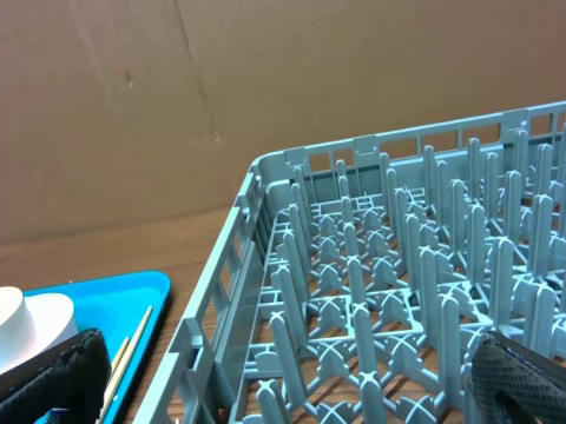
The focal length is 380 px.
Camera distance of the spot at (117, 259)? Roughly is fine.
56 cm
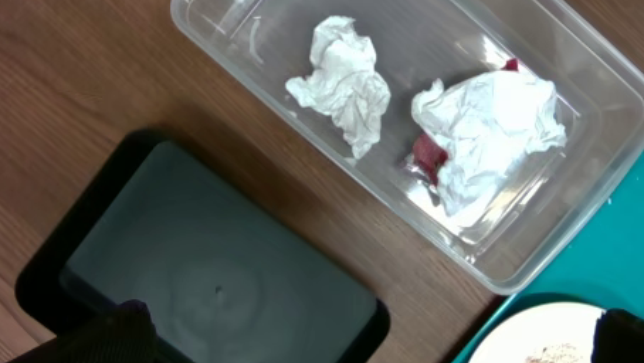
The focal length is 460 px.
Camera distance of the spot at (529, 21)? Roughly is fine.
34 cm
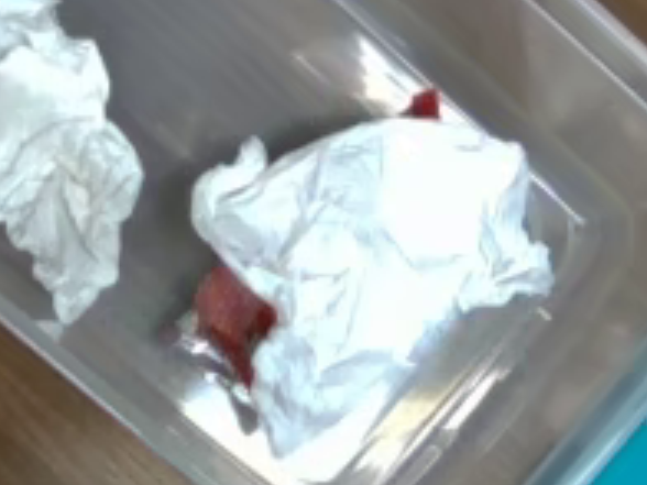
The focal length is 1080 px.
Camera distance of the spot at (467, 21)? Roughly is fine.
40 cm
